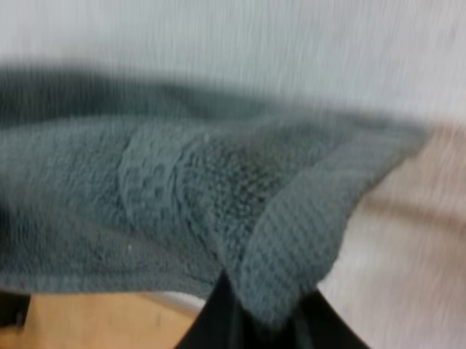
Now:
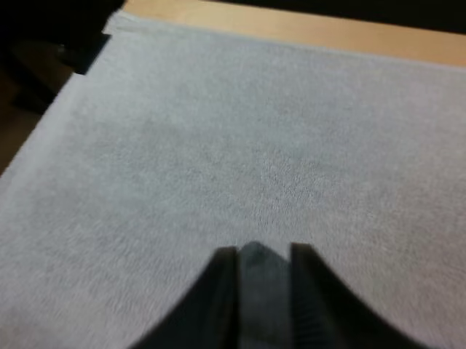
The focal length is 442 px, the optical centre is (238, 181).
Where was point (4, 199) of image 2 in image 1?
out of view
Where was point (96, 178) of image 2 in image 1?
out of view
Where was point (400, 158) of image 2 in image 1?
out of view
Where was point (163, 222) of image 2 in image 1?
out of view
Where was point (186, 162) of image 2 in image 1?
out of view
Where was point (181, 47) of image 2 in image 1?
out of view
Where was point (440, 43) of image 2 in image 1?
out of view
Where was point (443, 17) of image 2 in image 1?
out of view
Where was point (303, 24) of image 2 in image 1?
out of view
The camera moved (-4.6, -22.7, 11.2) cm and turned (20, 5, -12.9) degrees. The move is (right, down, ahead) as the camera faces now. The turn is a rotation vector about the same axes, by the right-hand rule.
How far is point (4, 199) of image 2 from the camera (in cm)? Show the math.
Same point in image 1: out of view, so can't triangulate
Depth by eye ≈ 52.5 cm
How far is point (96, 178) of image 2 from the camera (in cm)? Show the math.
Same point in image 1: out of view, so can't triangulate
Depth by eye ≈ 49.6 cm
